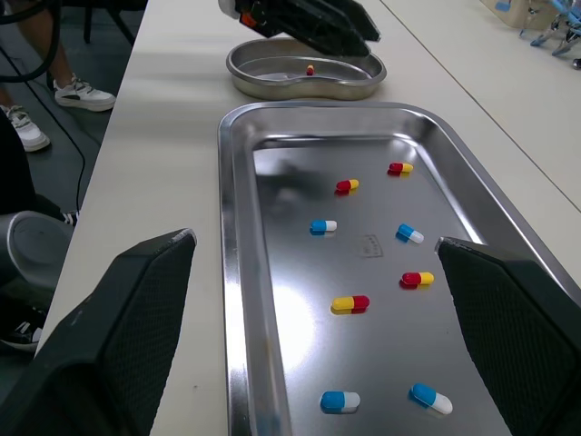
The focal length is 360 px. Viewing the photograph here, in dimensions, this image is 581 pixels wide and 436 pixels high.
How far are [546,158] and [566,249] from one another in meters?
0.12

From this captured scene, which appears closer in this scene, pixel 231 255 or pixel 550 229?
pixel 231 255

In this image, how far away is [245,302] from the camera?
186 mm

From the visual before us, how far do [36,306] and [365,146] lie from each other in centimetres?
37.0

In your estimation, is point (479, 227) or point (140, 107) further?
point (140, 107)

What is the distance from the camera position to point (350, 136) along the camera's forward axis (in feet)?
1.07

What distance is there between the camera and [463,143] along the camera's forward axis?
29.6cm

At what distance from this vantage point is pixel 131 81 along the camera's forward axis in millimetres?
376

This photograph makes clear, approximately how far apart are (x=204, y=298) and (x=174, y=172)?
118 millimetres

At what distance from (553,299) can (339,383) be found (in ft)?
0.46

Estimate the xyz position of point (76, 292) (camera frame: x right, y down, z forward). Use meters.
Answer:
(-0.126, 0.041, 0.207)

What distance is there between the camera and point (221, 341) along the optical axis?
195 mm

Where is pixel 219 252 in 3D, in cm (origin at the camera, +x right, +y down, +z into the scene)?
(-4.6, 2.0, 23.4)

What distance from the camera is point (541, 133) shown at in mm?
366

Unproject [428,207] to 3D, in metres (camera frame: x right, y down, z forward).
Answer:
(0.112, -0.012, 0.278)

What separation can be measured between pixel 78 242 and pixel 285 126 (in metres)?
0.19

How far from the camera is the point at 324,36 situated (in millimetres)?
283

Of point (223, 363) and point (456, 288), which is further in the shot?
point (223, 363)

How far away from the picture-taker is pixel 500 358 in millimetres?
73

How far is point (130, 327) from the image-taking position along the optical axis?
6.1 cm

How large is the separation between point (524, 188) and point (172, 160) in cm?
30.4

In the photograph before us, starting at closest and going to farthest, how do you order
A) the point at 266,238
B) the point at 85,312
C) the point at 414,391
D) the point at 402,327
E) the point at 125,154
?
the point at 85,312, the point at 414,391, the point at 402,327, the point at 266,238, the point at 125,154

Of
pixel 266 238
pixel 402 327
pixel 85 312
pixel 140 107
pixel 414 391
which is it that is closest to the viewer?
pixel 85 312
